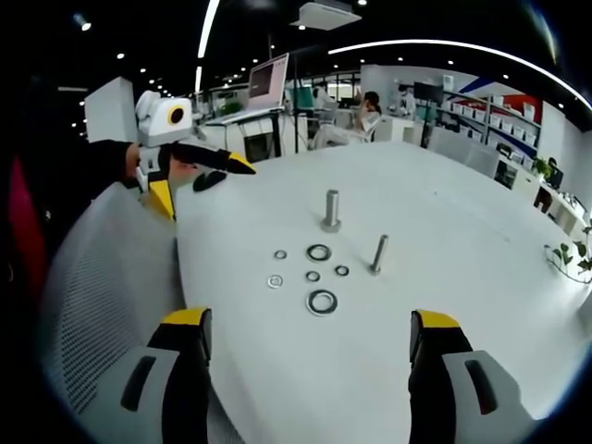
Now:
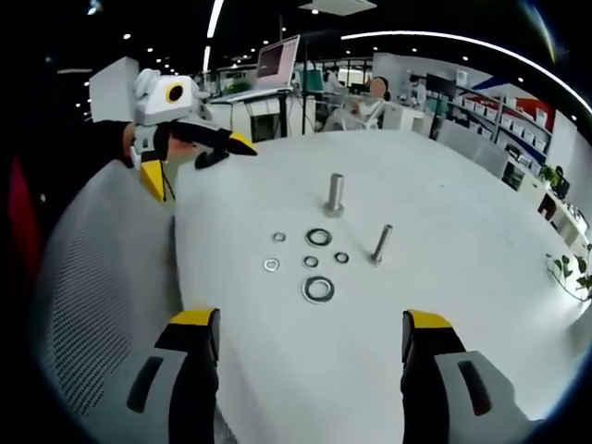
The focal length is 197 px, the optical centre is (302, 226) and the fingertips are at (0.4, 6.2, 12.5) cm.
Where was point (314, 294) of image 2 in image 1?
[318, 307]
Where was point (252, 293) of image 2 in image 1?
[257, 310]
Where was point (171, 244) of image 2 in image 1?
[175, 266]
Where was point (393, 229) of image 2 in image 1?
[389, 239]
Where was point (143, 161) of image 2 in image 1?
[150, 181]
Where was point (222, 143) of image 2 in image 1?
[222, 164]
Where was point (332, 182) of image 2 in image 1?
[328, 199]
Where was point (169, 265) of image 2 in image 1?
[175, 286]
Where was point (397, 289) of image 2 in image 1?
[397, 296]
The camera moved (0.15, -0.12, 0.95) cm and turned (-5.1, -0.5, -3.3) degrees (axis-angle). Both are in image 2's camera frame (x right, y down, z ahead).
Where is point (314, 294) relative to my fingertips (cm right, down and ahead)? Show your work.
Same point in image 1: (318, 307)
Lens distortion: small
Corrected for the turn = (318, 307) rotated by (5.1, 0.5, 3.3) degrees = (315, 288)
Parallax in y = 288 - 294 = -6 px, too small to triangulate
Depth by eye ≈ 20.4 cm
Right of the camera ≈ 1.3 cm
Down from the camera ≈ 7.4 cm
Offset = (right, down, depth) - fingertips = (1.3, 7.4, 20.4) - (0.4, 6.2, 12.5) = (0.9, 1.2, 7.9) cm
Would closing now pinch that exact spot? no
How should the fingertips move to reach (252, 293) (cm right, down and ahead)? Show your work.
Same point in image 1: (257, 310)
Lens distortion: small
Corrected for the turn = (257, 310) rotated by (5.1, 0.5, 3.3) degrees = (256, 287)
Parallax in y = 287 - 293 = -6 px, too small to triangulate
Depth by eye ≈ 20.3 cm
Right of the camera ≈ -5.5 cm
Down from the camera ≈ 7.4 cm
Offset = (right, down, depth) - fingertips = (-5.5, 7.4, 20.3) - (0.4, 6.2, 12.5) = (-5.9, 1.2, 7.8) cm
Would closing now pinch that exact spot? no
